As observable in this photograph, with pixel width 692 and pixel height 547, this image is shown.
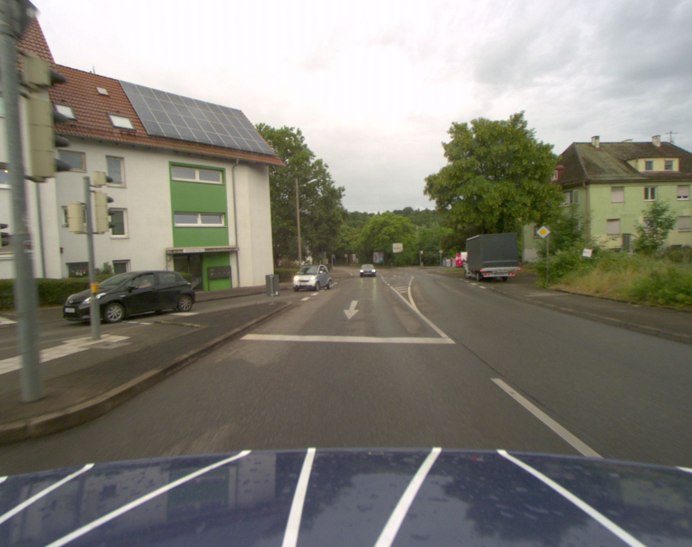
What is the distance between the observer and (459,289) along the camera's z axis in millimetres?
21389

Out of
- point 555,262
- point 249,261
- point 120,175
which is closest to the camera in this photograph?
point 555,262

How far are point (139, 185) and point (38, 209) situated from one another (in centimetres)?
609

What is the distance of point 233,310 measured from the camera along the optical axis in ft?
43.1

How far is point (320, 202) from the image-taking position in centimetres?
4087

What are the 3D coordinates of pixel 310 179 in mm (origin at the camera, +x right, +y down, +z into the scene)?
(-4087, -9995, 38934)

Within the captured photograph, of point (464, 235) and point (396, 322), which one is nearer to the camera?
point (396, 322)

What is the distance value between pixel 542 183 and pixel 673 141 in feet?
74.6

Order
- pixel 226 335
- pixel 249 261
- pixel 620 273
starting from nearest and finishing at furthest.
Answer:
pixel 226 335 → pixel 620 273 → pixel 249 261

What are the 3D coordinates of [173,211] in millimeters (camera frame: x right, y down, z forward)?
(-10160, -3567, 20527)

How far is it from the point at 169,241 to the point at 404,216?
62.0 meters

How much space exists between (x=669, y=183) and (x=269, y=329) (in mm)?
42629

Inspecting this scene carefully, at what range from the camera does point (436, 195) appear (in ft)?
107

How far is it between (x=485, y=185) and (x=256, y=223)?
59.3 feet

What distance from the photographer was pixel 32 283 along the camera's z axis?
41.5 feet

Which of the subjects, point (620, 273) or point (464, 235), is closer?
point (620, 273)

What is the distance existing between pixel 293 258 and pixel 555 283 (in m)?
25.0

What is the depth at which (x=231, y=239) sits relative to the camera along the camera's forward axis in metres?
23.4

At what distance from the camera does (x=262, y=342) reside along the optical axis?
296 inches

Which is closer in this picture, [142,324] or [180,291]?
[142,324]

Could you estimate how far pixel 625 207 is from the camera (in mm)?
35592

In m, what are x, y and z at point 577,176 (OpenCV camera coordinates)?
(21.03, -9.05, 36.34)

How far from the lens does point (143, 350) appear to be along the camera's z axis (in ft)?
22.2
